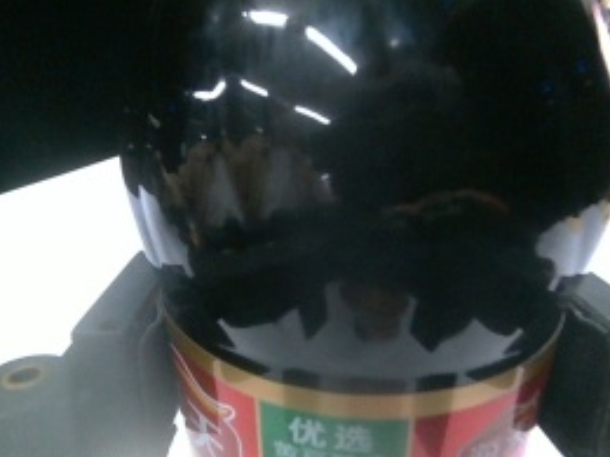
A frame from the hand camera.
camera depth of point (470, 376) (inches):
2.6
point (489, 366) depth estimate (inches):
2.6
point (207, 373) range from camera (inches):
2.8
point (212, 282) distance to camera (inches):
2.5
lens-to-point (186, 303) distance (inches):
2.7
camera depth of point (113, 397) (inches):
2.9
